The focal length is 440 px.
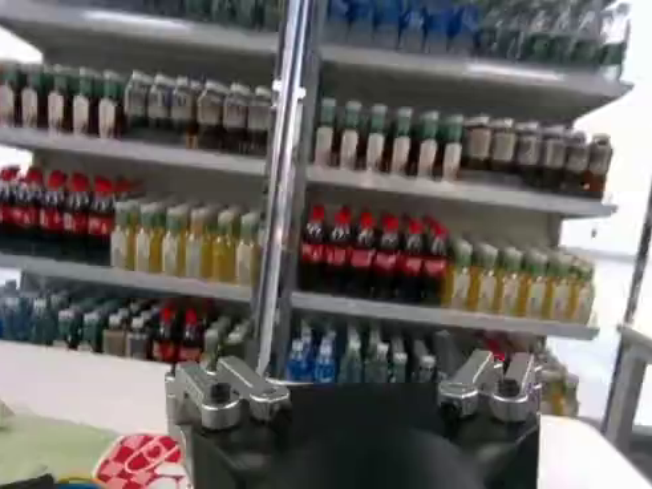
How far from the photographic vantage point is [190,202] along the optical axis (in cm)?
149.7

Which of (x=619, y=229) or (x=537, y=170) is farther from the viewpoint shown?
(x=619, y=229)

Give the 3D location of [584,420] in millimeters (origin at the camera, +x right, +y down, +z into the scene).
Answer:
(1051, 712, 1720)

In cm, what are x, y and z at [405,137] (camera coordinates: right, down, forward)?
(22.5, -29.9, 123.4)

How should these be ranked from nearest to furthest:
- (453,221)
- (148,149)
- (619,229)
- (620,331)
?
(620,331), (148,149), (453,221), (619,229)

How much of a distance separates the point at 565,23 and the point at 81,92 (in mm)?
1377

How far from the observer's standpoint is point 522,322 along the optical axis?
1199mm

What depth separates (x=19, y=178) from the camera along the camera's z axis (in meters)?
1.332

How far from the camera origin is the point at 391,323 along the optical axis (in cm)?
146.5

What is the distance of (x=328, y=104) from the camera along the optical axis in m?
1.247

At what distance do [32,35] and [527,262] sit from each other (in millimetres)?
1663

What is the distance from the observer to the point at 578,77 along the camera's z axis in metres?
1.196

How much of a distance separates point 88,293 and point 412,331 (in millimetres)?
1091

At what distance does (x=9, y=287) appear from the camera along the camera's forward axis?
1.445 metres

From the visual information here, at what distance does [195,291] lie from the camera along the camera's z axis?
1240 millimetres

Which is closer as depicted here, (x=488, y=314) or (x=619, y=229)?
(x=488, y=314)

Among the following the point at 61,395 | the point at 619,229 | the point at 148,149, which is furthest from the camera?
the point at 619,229

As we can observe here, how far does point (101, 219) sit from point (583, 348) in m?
1.814

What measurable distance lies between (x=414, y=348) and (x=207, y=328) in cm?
62.9

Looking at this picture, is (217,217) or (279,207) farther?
(217,217)

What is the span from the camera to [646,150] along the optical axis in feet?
5.383

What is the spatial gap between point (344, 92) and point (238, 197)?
1.653 ft

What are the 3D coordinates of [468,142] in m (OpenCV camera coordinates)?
(0.405, -0.288, 1.241)
